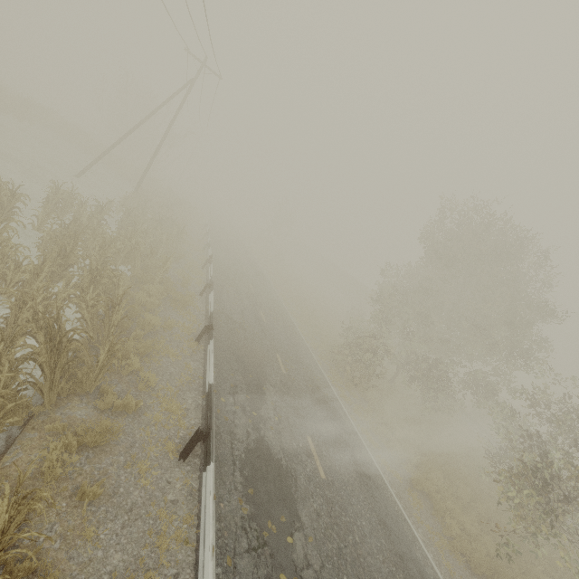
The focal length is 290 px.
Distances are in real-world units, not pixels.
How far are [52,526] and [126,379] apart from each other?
11.7 feet

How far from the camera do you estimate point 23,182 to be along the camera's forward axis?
1554 cm

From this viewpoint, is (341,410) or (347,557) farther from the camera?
(341,410)

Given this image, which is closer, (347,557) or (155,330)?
(347,557)

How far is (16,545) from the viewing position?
13.0 feet

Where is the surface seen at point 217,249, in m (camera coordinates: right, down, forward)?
(-7.00, -3.92, 28.16)

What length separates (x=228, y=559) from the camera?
521 cm

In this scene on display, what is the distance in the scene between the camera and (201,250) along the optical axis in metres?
24.4

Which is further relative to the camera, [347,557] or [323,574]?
[347,557]

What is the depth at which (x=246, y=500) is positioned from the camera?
6434 mm

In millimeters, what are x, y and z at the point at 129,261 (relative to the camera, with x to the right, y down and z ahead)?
(-7287, -1259, 13211)

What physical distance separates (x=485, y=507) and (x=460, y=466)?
16.3ft

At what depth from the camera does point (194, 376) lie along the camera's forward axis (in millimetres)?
9406

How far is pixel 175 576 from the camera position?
4.68 meters

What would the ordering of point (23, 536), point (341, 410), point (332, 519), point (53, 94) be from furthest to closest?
point (53, 94), point (341, 410), point (332, 519), point (23, 536)

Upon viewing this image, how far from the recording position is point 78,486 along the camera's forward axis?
4.96 metres

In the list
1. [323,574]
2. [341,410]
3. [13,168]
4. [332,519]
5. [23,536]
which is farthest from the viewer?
[13,168]

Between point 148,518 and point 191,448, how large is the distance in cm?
148

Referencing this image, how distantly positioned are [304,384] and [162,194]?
81.6 ft

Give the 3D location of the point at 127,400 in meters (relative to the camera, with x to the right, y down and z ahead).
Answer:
(-3.75, 2.56, 6.69)
